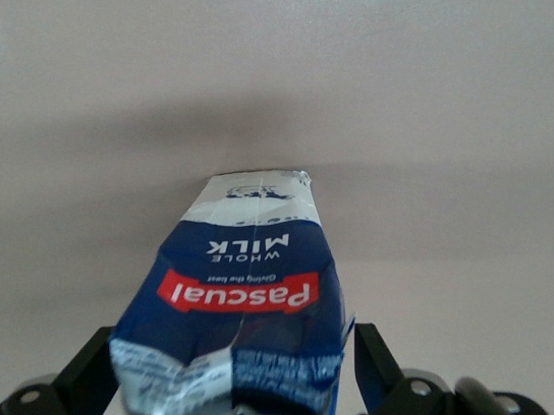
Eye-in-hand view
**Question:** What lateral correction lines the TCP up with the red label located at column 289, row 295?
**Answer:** right by 1.9 cm

